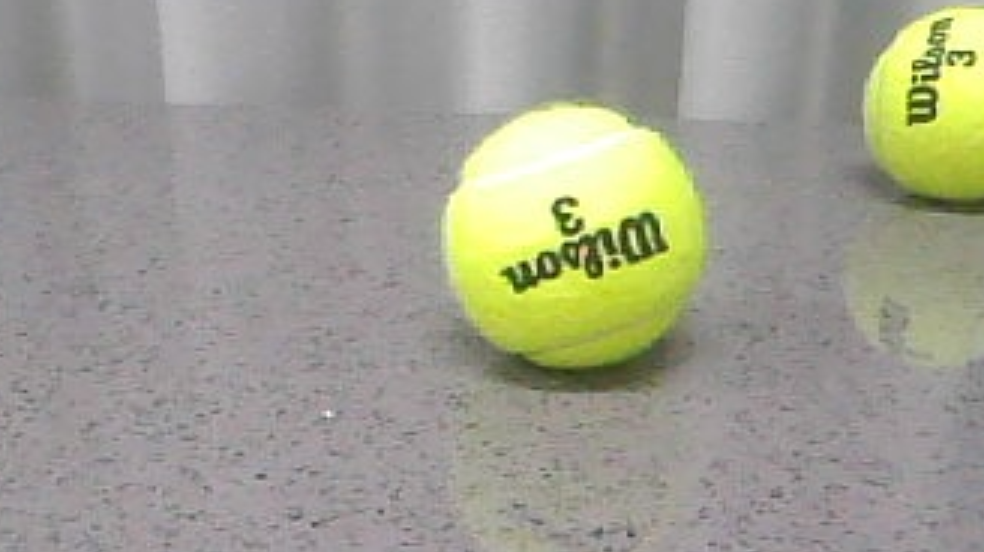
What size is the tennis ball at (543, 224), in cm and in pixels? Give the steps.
True size ≈ 6.6 cm
Opposite edges: (457, 187), (694, 289)
Apparent size = √((694 − 457)² + (289 − 187)²) = 258 px
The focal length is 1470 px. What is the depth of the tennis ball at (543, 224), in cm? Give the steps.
Depth = focal length × true size / apparent size = 1470 × 6.6 / 258 = 37.6 cm
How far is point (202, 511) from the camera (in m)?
0.321
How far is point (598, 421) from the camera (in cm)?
36.5
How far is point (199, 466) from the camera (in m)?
0.341
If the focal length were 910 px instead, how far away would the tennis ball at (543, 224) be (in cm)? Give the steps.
Depth = focal length × true size / apparent size = 910 × 6.6 / 258 = 23.3 cm
